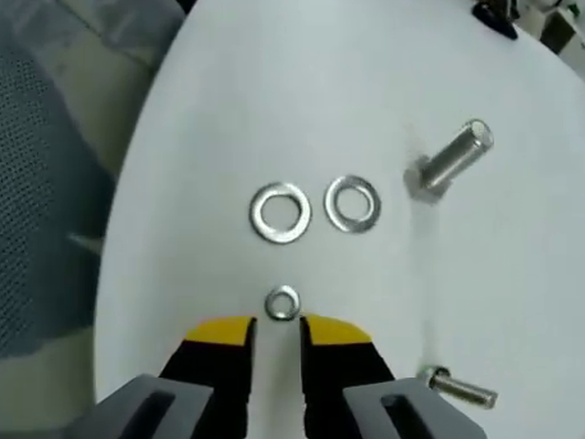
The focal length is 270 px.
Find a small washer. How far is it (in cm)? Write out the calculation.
Location: (286, 292)
Edges: (265, 303), (300, 303)
Size in pixels = 300 - 265 = 35 px
Real size: about 1.9 cm
Depth = focal length * real size / size in pixels = 270 * 1.9 / 35 = 14.7 cm
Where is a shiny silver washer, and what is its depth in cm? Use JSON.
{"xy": [356, 225], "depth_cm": 15.3}
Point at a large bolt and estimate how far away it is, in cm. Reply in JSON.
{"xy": [439, 379], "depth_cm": 11.1}
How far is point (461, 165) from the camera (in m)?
0.12
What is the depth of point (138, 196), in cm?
15.9
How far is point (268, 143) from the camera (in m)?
0.17
